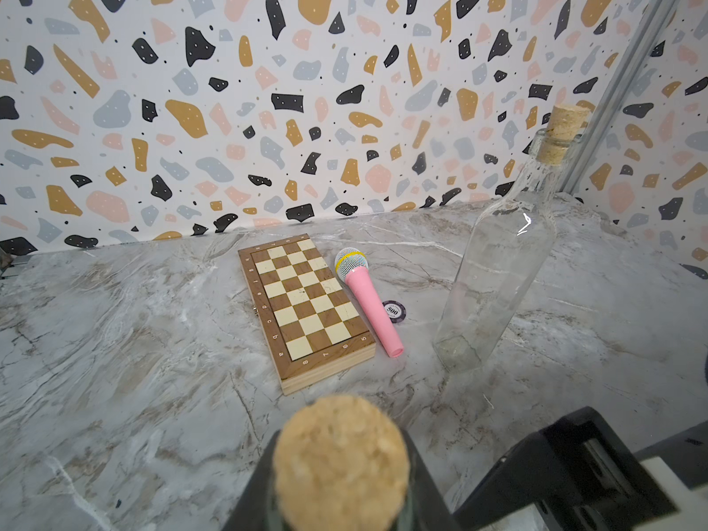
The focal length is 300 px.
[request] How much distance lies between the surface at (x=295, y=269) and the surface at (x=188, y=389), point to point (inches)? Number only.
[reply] 7.9
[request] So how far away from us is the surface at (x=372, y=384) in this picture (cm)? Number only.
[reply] 35.4
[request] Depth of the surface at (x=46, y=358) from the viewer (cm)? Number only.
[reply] 34.9
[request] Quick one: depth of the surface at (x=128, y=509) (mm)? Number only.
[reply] 250
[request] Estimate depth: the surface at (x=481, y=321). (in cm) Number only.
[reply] 31.8
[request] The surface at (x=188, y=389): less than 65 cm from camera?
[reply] Yep
